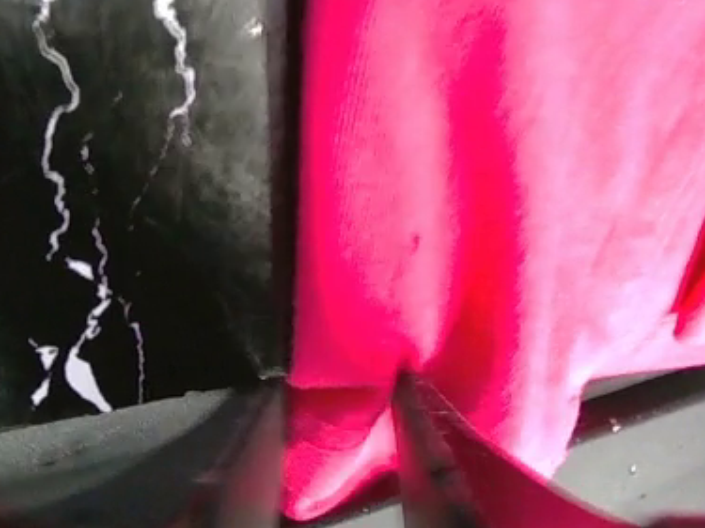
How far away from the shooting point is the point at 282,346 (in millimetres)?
122

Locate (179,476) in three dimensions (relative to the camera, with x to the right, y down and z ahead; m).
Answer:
(-0.021, 0.026, 0.088)

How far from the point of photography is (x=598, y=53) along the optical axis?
0.124 metres

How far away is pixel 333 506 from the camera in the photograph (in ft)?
0.500

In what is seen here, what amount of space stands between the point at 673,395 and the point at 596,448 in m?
0.032

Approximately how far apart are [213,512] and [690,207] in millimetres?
119

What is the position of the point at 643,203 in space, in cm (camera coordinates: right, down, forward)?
(5.8, -1.2, 14.7)

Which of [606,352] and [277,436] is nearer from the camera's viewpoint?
[277,436]

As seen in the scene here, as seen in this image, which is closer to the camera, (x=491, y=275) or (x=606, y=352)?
(x=491, y=275)

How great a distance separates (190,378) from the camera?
4.51 inches

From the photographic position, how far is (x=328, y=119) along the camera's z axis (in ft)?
0.336

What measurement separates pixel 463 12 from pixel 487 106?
0.051 ft

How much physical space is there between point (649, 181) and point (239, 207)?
8.6 centimetres

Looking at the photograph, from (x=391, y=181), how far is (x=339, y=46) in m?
0.023

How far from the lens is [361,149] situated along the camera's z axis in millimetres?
107

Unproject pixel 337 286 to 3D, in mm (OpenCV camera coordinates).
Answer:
(-2, 4, 116)

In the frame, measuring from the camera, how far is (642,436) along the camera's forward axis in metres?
0.211

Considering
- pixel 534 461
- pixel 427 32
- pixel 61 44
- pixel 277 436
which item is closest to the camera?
pixel 61 44

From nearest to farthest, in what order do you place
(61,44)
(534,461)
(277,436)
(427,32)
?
(61,44)
(427,32)
(277,436)
(534,461)

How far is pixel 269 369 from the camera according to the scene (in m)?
0.123

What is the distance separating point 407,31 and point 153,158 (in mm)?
39

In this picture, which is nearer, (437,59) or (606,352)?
(437,59)

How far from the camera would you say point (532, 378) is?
0.475 ft
